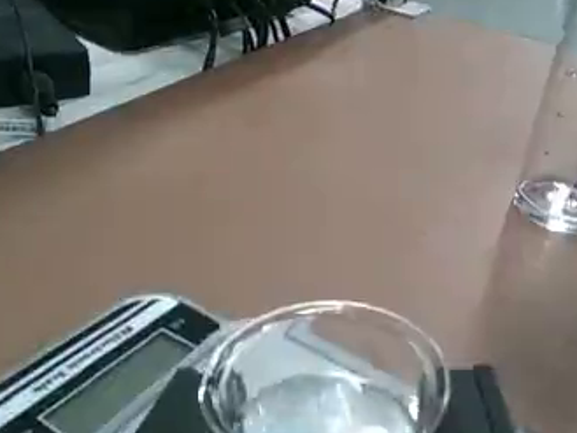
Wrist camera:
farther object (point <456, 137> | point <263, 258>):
point <456, 137>
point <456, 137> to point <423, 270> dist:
17 centimeters
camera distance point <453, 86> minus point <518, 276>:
23 centimeters
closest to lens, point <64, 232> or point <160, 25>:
point <64, 232>
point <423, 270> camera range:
34 centimeters
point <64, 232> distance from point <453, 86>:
36 centimeters
